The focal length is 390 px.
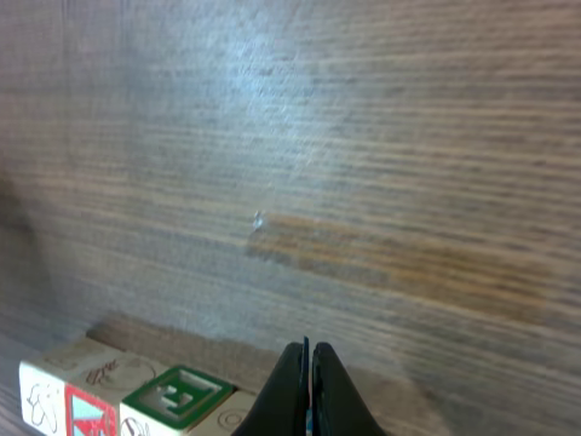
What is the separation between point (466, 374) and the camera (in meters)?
0.110

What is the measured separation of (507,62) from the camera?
9.7 centimetres

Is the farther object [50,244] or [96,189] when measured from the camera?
[50,244]

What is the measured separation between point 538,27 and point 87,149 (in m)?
0.173

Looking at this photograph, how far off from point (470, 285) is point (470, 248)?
10 millimetres

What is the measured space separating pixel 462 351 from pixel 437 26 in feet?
0.300

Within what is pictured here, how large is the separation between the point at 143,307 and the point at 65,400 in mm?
43

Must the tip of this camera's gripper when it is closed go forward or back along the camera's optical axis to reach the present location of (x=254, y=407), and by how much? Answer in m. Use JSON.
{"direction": "back", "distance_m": 0.031}

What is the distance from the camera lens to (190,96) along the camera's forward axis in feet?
0.481

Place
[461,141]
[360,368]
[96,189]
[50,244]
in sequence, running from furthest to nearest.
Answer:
1. [50,244]
2. [96,189]
3. [360,368]
4. [461,141]

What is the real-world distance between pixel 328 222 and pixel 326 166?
0.058ft

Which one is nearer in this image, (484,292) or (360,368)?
(484,292)

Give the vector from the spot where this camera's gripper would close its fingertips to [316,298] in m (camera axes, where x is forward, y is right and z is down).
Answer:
(0.036, 0.004, -0.008)

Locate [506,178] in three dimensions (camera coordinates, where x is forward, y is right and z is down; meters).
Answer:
(0.100, 0.057, -0.010)

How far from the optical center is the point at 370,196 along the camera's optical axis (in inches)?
4.66

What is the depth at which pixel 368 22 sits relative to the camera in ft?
0.371

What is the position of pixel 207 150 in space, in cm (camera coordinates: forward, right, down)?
(14.5, -3.0, -2.5)

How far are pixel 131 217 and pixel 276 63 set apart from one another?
0.089 m

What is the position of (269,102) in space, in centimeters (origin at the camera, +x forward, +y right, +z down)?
(13.1, -0.7, -3.8)

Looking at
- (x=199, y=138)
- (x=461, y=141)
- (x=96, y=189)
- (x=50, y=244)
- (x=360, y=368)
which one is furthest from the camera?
(x=50, y=244)

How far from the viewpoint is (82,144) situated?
0.584ft

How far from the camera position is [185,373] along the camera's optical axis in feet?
0.517

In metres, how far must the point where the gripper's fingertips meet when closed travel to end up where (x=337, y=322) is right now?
0.035

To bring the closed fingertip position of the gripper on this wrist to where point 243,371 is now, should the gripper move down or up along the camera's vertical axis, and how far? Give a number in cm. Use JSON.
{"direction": "down", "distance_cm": 2.3}

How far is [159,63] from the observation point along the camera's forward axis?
15.2 cm

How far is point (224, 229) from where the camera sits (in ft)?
0.476

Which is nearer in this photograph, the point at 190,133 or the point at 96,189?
the point at 190,133
